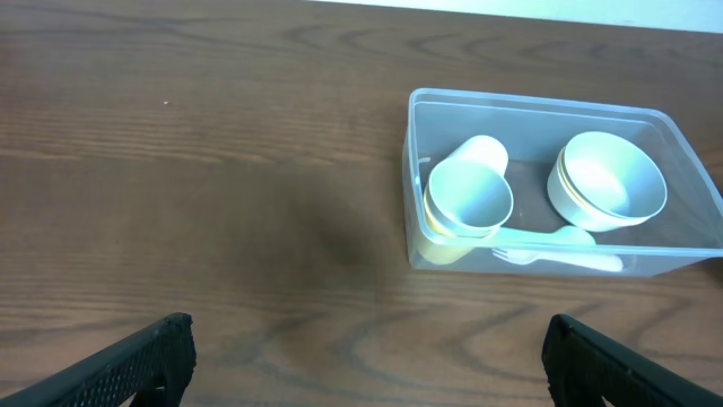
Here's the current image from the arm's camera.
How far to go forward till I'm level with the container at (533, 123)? Something like 36.3 cm.
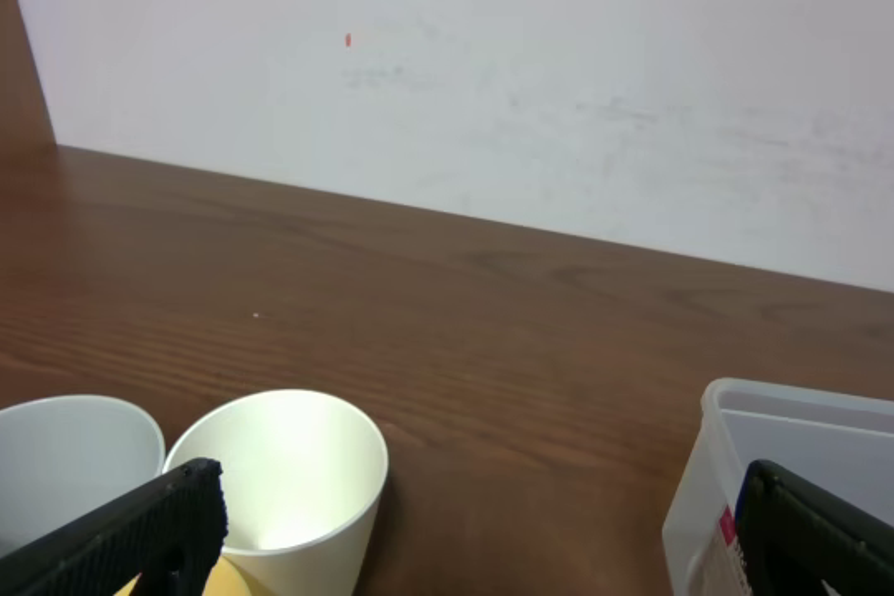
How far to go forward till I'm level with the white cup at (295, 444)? Something like 11.5 cm.
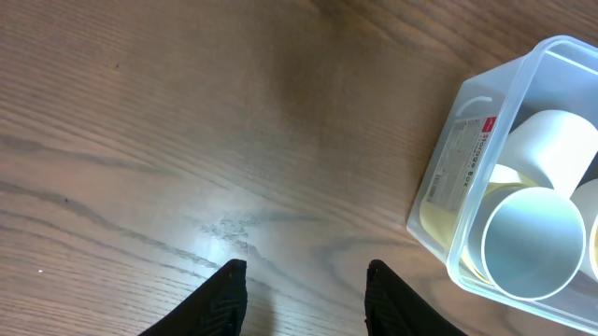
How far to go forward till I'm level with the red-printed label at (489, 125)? Something like 13.3 cm.
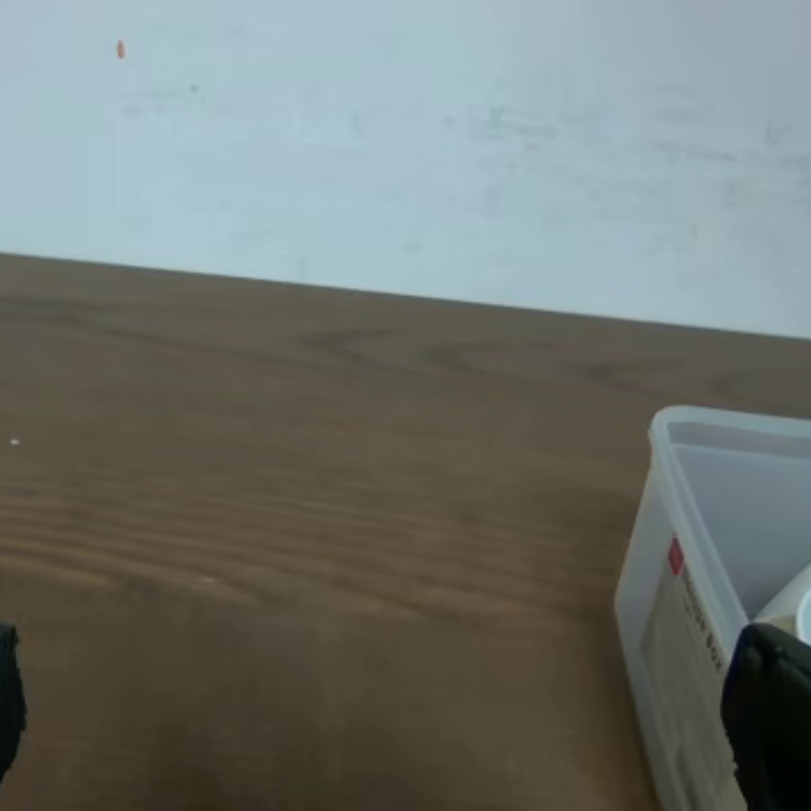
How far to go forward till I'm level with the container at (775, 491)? Something like 18.9 cm.
